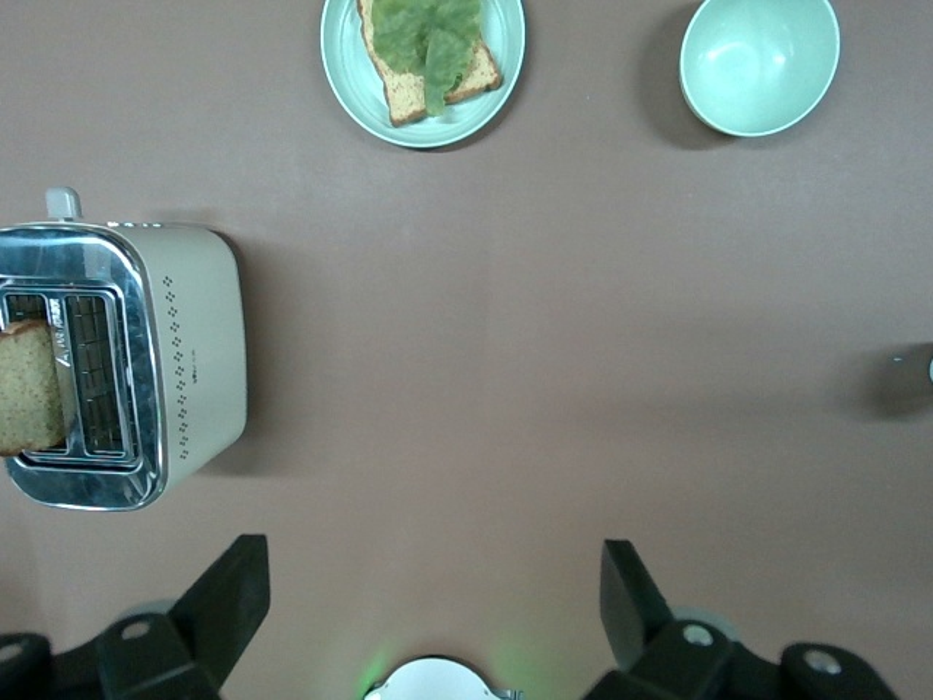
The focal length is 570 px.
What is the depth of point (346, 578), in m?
0.696
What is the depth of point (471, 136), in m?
0.578
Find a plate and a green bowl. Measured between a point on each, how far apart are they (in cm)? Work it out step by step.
Plate: at (354, 80), depth ≈ 56.4 cm
Green bowl: at (760, 59), depth ≈ 53.3 cm
Gap in the image plane ≈ 39.2 cm
Depth gap = 56.4 - 53.3 = 3.1 cm
Distance = sqrt(gap in the image plane^2 + depth gap^2) = sqrt(39.2^2 + 3.1^2) = 39.3 cm
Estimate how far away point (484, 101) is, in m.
0.560
